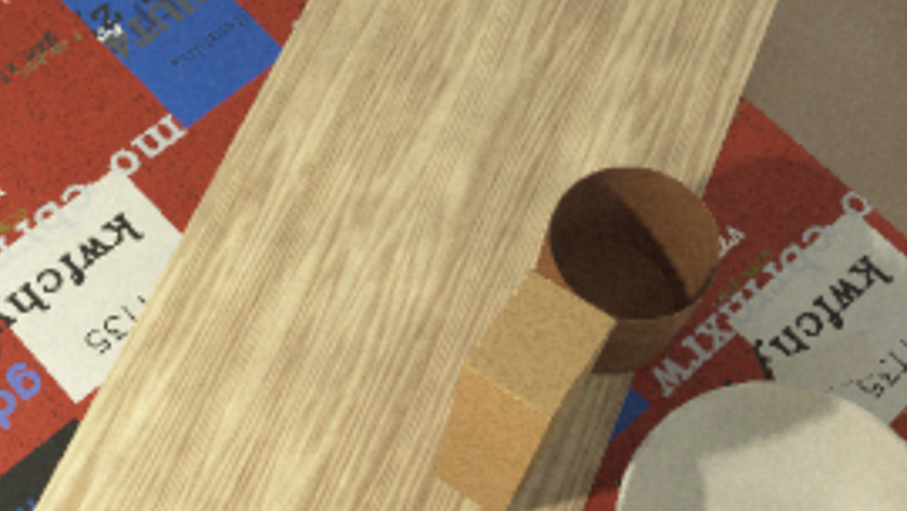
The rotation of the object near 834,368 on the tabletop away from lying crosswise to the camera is 21°.
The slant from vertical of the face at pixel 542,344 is 90°.
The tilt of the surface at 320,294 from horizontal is 0°.
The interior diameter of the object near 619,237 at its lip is 9 centimeters.
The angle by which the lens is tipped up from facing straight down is 27°.
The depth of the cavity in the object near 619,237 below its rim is 8 centimeters.
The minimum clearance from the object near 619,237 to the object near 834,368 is 6 centimeters.
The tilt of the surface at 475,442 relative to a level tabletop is 90°.
